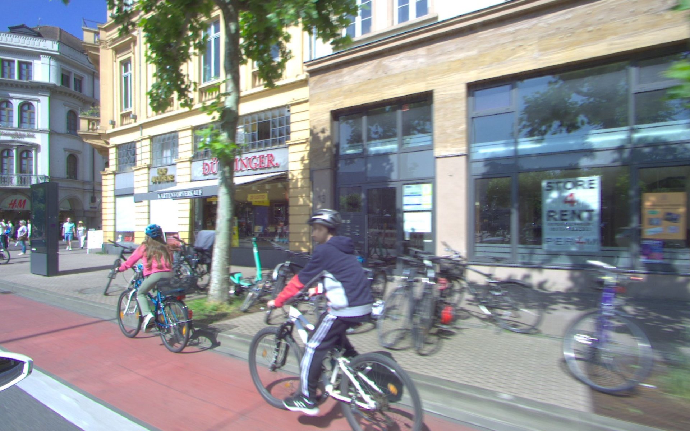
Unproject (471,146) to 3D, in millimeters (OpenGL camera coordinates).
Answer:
(3007, 1734, -8395)

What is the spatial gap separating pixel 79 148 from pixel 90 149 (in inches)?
42.8

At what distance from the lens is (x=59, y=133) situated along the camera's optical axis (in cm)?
3140

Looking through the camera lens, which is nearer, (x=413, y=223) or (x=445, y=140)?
(x=445, y=140)

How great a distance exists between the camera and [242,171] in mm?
12458

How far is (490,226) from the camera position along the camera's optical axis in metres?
16.3

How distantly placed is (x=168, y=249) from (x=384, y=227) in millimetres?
10819

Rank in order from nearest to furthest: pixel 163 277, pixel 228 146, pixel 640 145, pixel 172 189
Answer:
pixel 163 277
pixel 228 146
pixel 640 145
pixel 172 189

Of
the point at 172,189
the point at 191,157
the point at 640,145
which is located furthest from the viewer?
the point at 191,157

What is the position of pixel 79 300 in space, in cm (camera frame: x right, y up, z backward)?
(-518, -146, -686)

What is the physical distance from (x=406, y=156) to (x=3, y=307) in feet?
29.3

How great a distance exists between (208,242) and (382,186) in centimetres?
463

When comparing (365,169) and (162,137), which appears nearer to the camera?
(365,169)

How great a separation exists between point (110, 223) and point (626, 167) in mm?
19844

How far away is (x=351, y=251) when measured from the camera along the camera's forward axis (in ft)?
7.90

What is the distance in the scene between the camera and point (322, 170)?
34.2 feet

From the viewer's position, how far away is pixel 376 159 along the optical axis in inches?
382

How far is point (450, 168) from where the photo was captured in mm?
8465

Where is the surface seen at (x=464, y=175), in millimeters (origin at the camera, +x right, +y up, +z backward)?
(2802, 1057, -8304)

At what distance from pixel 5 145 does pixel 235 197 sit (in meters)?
35.8

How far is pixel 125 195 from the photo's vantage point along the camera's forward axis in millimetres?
16825

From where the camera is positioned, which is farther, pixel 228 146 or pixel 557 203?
pixel 557 203

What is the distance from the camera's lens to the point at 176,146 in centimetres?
1535
